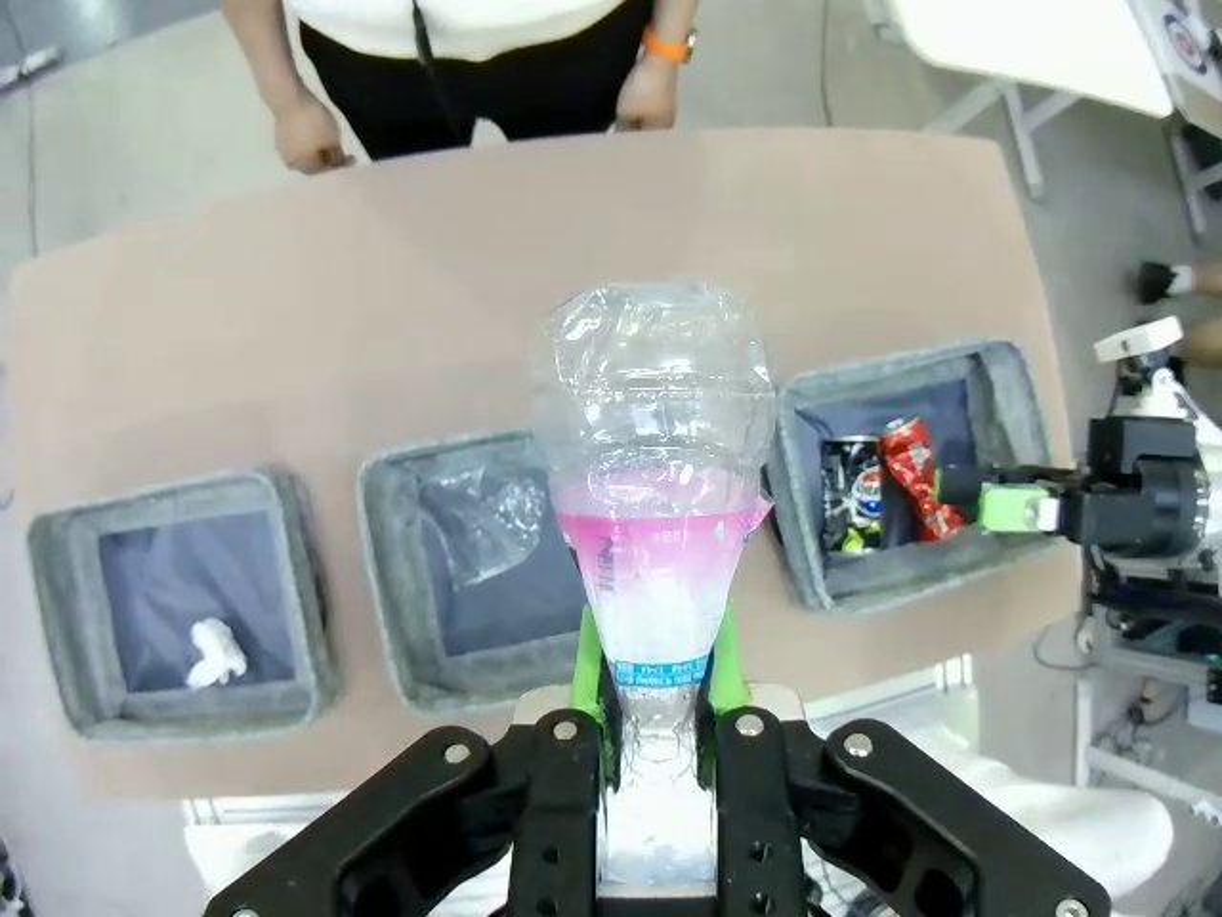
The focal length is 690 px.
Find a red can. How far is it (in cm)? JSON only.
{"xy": [905, 449], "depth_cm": 63.3}
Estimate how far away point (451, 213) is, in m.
0.623
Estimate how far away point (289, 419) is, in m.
0.596
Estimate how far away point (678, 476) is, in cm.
12.2
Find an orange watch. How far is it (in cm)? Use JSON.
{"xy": [676, 52], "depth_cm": 61.8}
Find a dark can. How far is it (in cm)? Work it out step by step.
Position in the image: (850, 457)
Endpoints: (851, 436), (851, 554)
Apparent size = 554 − 436 = 118 px
Actual size ≈ 11.1 cm
Distance from the camera = focal length × actual size / apparent size = 690 × 11.1 / 118 = 64.9 cm
